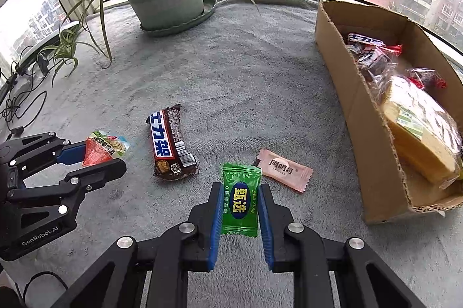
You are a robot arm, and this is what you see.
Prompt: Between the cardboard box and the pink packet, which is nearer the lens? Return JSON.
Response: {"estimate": "cardboard box"}

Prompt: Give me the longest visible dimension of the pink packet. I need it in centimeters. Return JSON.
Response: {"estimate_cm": 4.6}

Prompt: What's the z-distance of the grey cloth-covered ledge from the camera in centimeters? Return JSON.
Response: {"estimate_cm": 21.7}

